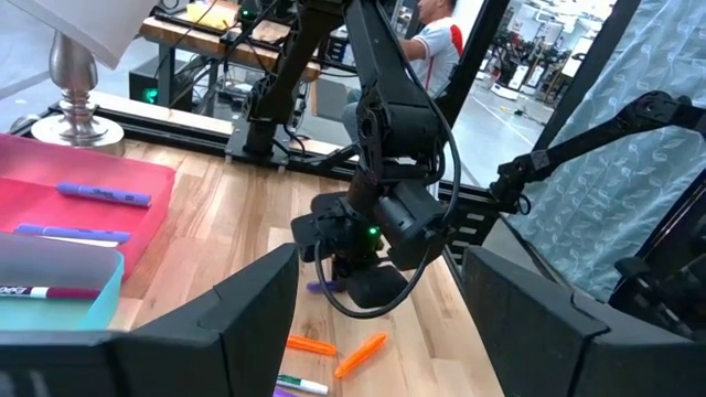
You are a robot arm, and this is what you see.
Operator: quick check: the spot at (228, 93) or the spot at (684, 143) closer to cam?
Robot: The spot at (684, 143).
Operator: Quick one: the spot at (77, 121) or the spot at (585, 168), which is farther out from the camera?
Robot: The spot at (585, 168).
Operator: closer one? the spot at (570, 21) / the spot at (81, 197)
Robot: The spot at (81, 197).
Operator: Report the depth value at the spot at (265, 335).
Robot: Approx. 0.08 meters.
